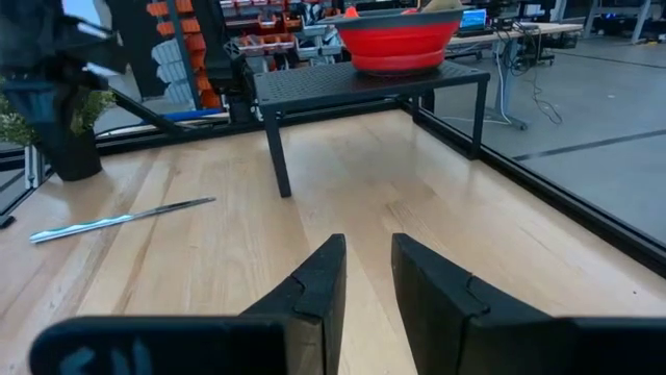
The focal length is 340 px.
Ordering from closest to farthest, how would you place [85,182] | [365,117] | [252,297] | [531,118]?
[252,297]
[85,182]
[365,117]
[531,118]

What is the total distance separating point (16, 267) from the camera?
15.37 inches

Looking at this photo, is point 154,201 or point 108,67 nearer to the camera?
point 108,67

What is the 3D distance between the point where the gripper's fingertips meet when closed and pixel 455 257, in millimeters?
270

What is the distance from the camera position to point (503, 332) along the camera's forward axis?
4.7 centimetres

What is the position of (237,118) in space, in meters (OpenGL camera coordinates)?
(-0.209, 0.153, -0.728)

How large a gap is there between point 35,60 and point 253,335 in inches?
17.68

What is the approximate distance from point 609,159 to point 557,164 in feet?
1.089

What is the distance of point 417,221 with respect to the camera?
0.408 m

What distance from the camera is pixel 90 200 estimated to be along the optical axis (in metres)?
0.520

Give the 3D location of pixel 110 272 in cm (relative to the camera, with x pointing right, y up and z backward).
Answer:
(-24.7, -9.2, -36.9)

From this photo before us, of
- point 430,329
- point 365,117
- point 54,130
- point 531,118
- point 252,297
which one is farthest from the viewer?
point 531,118

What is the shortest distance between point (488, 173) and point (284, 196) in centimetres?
30.2

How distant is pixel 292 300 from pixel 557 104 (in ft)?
12.699

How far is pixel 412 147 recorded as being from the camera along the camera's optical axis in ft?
1.961

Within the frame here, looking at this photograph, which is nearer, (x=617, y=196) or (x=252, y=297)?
(x=252, y=297)

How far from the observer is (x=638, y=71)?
3.952 meters

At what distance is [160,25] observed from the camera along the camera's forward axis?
8.076 feet

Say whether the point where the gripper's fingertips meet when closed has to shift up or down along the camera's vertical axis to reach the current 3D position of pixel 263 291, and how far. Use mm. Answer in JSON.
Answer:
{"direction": "down", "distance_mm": 81}

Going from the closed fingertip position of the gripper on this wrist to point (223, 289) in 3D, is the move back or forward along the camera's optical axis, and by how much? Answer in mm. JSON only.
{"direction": "forward", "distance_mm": 227}

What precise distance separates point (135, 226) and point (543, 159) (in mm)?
2470

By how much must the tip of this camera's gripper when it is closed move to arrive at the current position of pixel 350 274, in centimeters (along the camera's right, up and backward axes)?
(0.5, -6.7, -23.0)

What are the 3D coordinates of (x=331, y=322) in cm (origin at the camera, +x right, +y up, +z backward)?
(-0.1, -2.6, -6.6)

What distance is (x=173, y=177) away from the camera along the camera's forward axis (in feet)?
1.864

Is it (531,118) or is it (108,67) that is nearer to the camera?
(108,67)

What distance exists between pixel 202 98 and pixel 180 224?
2461mm

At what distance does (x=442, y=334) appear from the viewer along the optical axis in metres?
0.067
